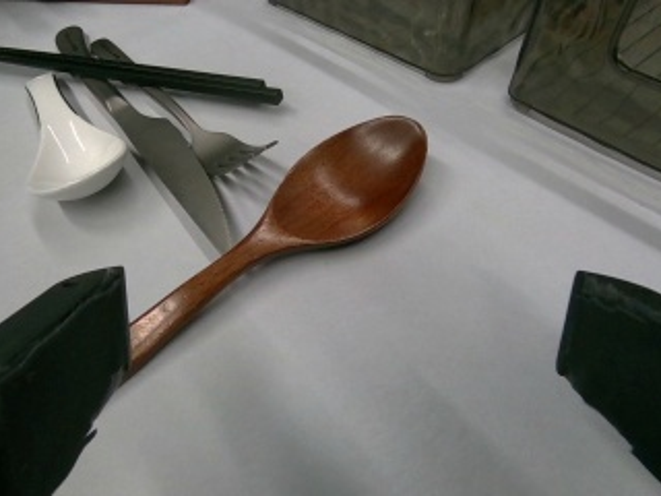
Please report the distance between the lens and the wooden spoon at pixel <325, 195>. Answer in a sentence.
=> The z-distance from the camera to the wooden spoon at pixel <325, 195> is 16.3 cm.
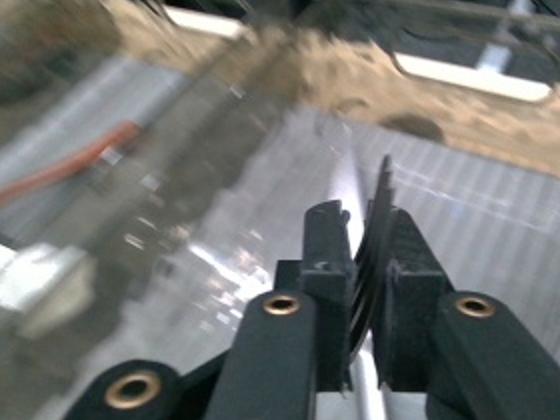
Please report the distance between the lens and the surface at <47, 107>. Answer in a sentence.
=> The z-distance from the camera to the surface at <47, 107> is 33.5 cm.
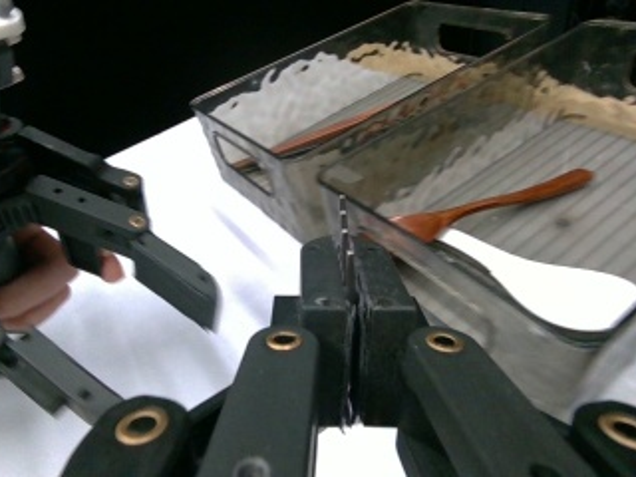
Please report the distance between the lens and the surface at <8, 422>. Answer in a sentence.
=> The z-distance from the camera to the surface at <8, 422> is 24.7 cm.
